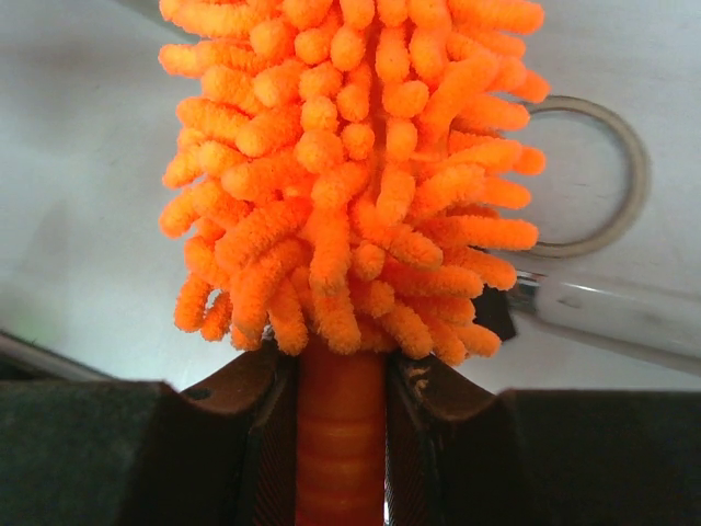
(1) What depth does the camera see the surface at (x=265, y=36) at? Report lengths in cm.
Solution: Approx. 9.2 centimeters.
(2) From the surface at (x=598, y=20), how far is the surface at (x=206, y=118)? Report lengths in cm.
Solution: Approx. 26.0 centimeters.
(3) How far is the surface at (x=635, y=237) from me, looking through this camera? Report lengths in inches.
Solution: Approx. 9.2 inches.
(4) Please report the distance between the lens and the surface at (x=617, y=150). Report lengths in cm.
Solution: Approx. 24.0 centimeters.
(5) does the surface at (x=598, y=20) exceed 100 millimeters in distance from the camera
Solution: Yes.
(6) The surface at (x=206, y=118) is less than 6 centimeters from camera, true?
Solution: No.
